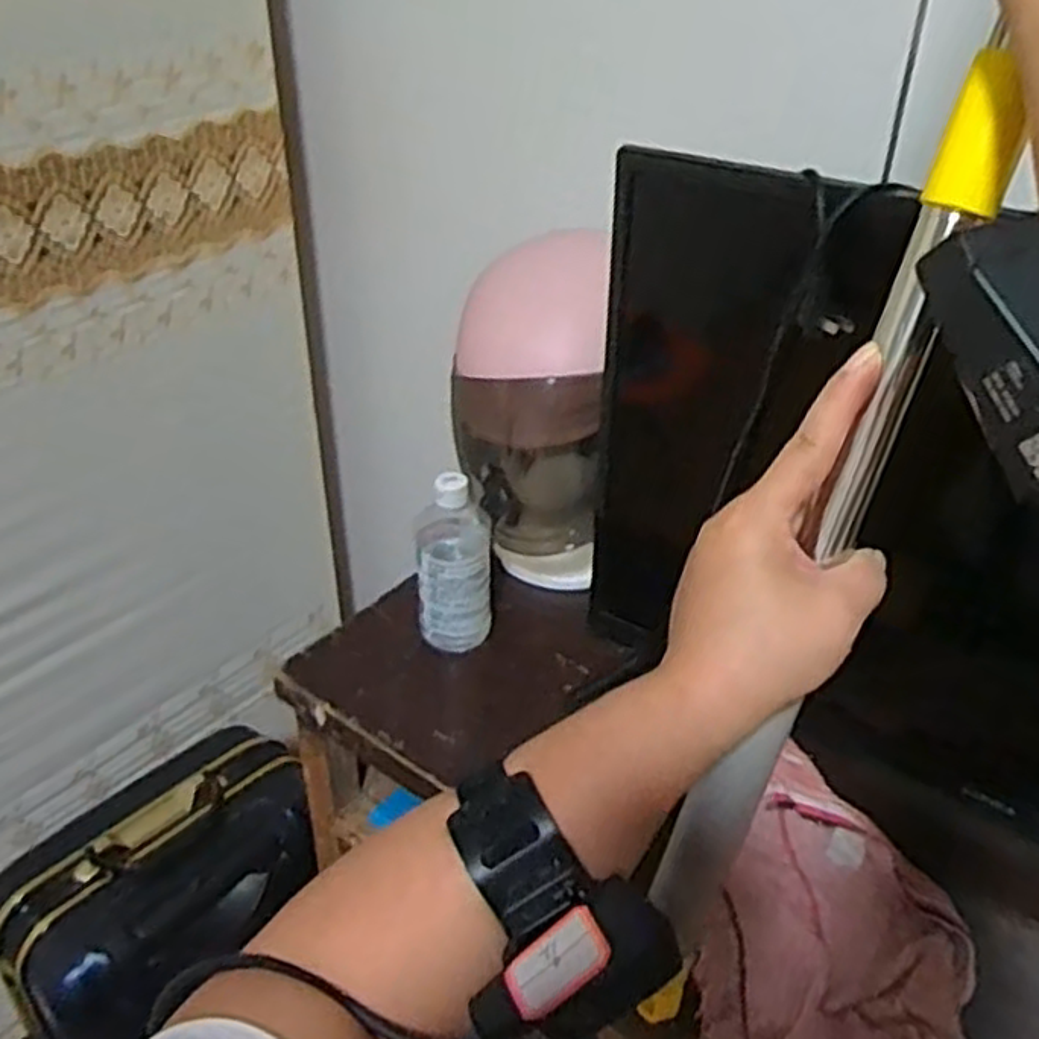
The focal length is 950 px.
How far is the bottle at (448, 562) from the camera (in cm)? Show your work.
Edges: (450, 471), (457, 653)
Actual span ≈ 17.1 cm
Span in pixels = √((457 − 450)² + (653 − 471)²) = 182 px
Distance = focal length × actual span ÷ span in pixels = 950 × 17.1 ÷ 182 = 89.3 cm
